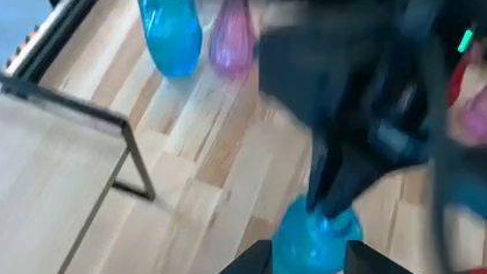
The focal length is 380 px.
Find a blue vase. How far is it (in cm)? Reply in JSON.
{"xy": [173, 29], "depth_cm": 44.3}
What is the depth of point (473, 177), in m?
0.159
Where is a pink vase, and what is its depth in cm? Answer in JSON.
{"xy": [232, 37], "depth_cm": 48.9}
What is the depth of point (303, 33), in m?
0.166
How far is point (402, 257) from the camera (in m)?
0.484
